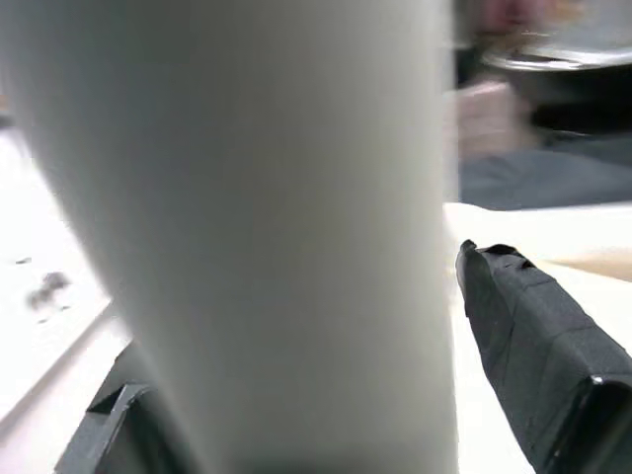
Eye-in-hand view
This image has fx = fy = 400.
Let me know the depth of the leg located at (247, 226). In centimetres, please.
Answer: 4.6 centimetres
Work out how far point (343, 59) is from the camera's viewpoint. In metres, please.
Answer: 0.041 metres
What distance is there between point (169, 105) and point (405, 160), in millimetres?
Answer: 29 millimetres
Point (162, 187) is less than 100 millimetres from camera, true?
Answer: Yes
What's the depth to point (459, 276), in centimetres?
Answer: 9.8 centimetres
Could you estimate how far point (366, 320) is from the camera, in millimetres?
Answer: 53 millimetres
